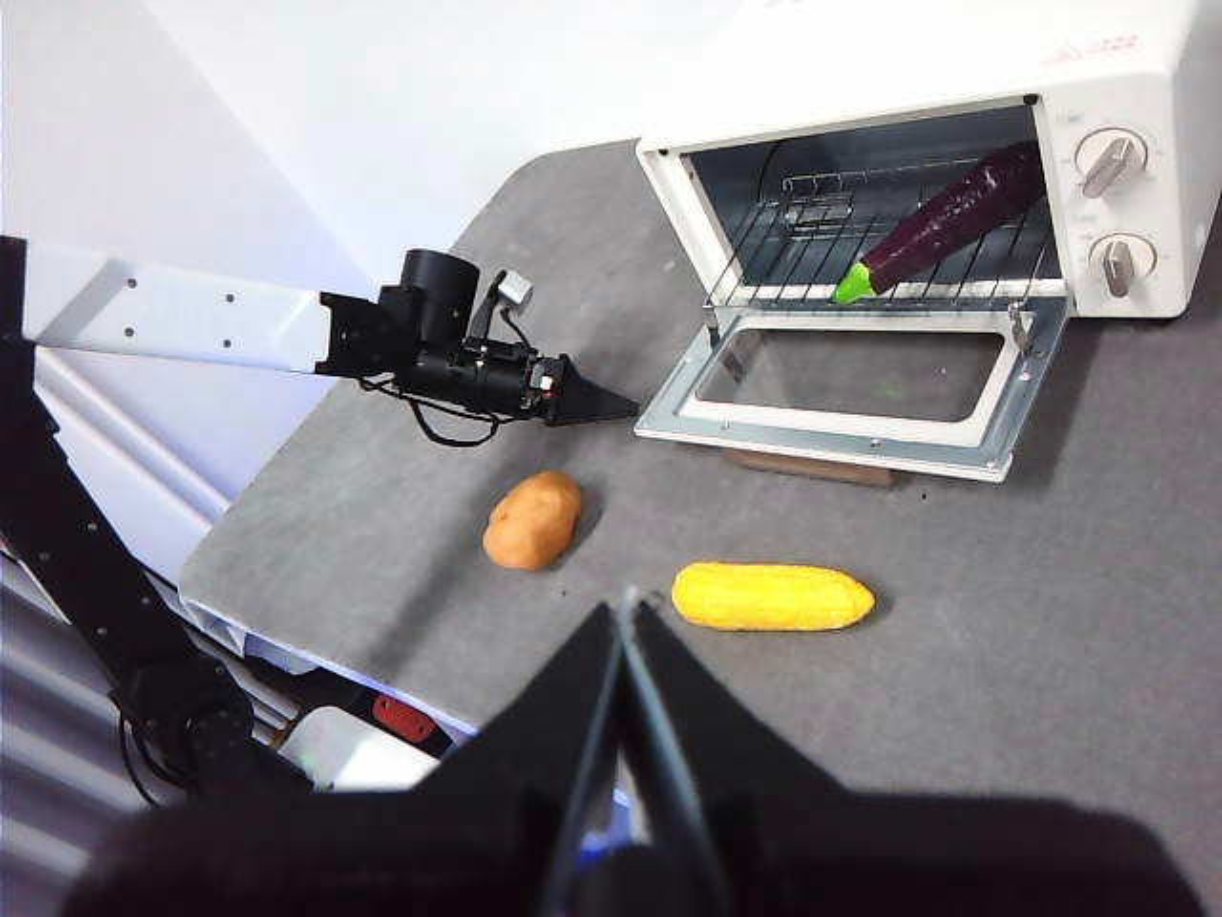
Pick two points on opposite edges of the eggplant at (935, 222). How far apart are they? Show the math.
Real span ~ 3.8 cm
Edges: (922, 204), (955, 249)
Span in pixels = sqrt((955 - 922)**2 + (249 - 204)**2) = 56 px
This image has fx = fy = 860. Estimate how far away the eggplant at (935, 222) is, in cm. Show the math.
Depth = focal length * real span / span in pixels = 860 * 3.8 / 56 = 58.4 cm
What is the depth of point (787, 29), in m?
0.668
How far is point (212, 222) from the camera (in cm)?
154.8
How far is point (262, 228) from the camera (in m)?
1.616
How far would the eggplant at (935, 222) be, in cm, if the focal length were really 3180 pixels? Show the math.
Depth = focal length * real span / span in pixels = 3180 * 3.8 / 56 = 215.8 cm
